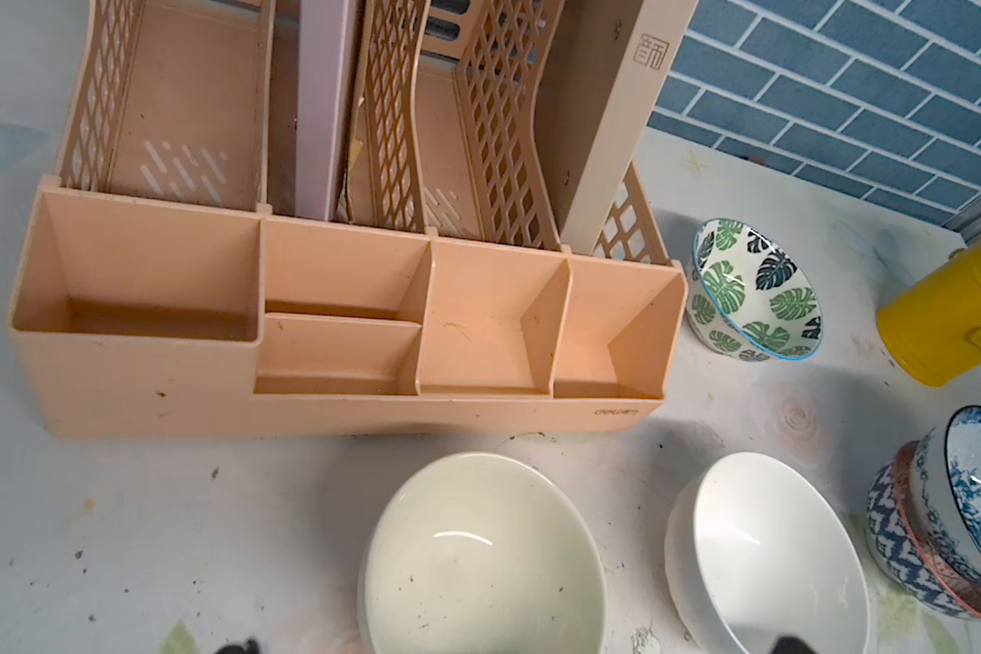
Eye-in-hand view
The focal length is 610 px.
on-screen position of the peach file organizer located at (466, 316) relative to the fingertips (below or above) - above
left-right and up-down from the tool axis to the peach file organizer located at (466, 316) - 2.9 cm to the left / 8.8 cm down
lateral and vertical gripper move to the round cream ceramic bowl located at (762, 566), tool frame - 14.9 cm to the right / 21.6 cm down
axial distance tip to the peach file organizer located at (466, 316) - 25.5 cm
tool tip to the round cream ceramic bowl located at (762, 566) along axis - 19.6 cm
